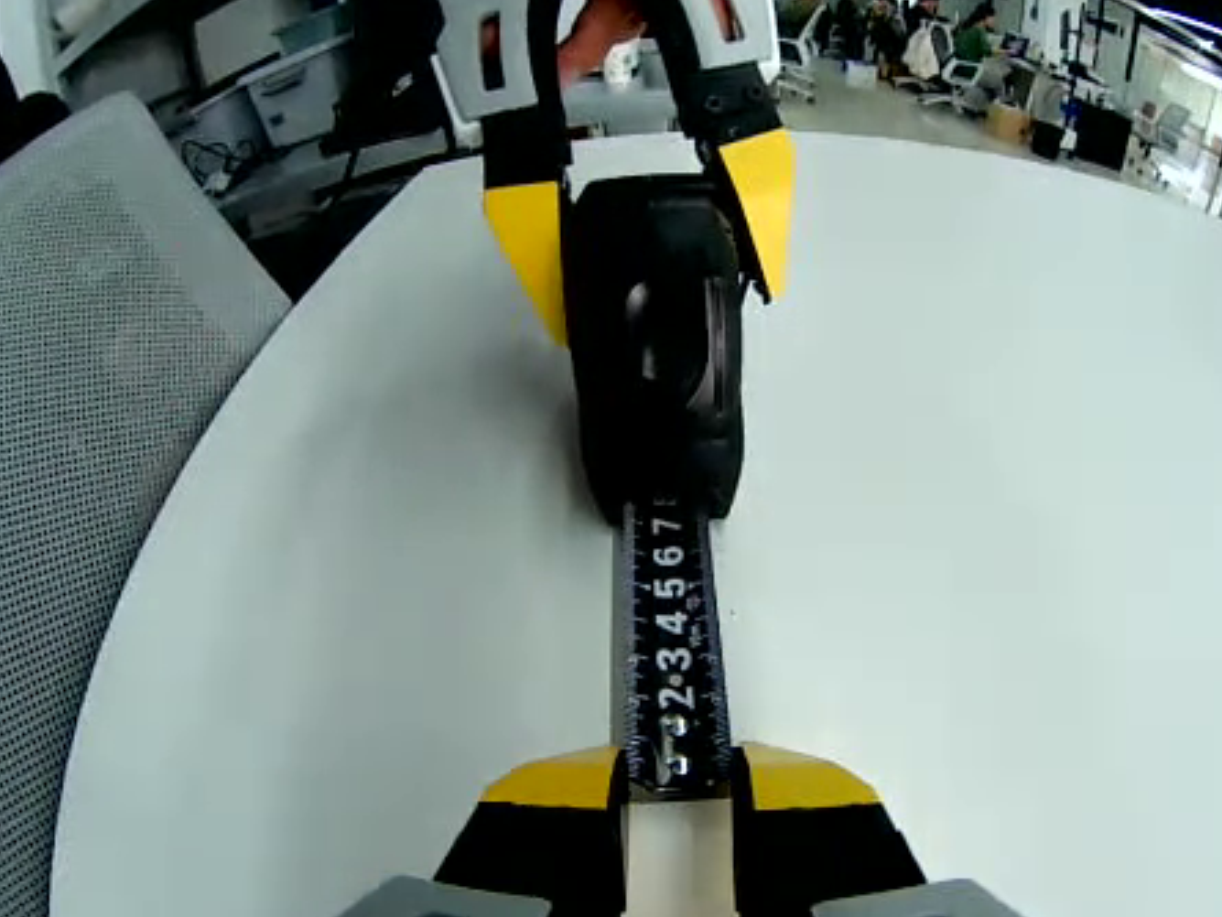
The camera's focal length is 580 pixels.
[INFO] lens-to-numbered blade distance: 123 millimeters
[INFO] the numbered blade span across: 22 millimeters
